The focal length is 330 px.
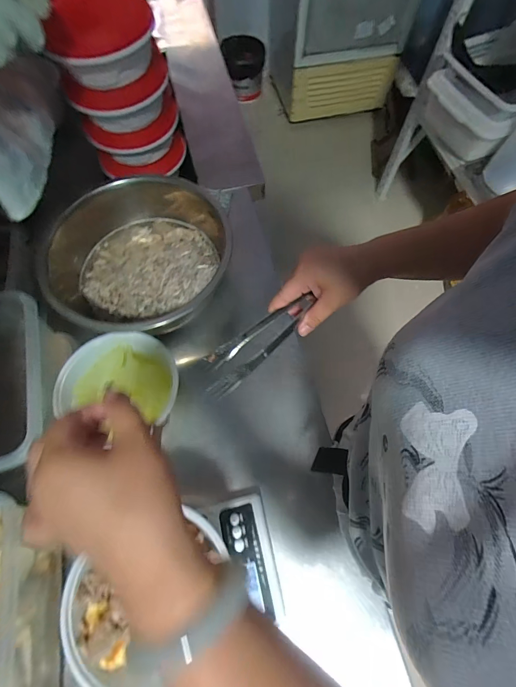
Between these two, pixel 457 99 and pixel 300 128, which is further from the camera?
pixel 300 128

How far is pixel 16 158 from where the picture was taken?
37.9 centimetres

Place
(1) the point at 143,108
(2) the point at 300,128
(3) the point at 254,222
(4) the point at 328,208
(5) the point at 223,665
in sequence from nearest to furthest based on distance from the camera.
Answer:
1. (5) the point at 223,665
2. (1) the point at 143,108
3. (3) the point at 254,222
4. (4) the point at 328,208
5. (2) the point at 300,128

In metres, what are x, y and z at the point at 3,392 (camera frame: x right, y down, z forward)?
(-0.380, 0.073, 0.489)

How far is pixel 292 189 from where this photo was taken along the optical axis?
164.4 centimetres

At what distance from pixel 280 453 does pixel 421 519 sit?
0.31 m

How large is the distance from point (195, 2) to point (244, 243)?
0.80 meters

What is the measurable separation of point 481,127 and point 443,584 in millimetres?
1367

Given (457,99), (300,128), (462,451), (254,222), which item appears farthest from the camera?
(300,128)

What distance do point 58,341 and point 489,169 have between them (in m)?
1.37

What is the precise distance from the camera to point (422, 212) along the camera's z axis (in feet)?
6.00

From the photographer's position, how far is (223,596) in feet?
0.56

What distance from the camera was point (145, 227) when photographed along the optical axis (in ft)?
2.00

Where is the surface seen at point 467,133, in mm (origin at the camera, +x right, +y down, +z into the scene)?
(701, -704, 1092)

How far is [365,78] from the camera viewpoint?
1.93 meters

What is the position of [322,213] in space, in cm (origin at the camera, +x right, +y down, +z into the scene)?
(34.4, -69.3, 173.6)

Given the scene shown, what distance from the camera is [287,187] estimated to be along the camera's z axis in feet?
5.34

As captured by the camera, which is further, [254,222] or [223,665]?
[254,222]

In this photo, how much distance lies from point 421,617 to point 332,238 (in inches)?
70.60

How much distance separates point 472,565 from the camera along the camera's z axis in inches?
6.20

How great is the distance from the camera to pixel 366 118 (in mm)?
2145

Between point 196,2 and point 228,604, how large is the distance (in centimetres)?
133.5

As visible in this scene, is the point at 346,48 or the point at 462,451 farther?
the point at 346,48
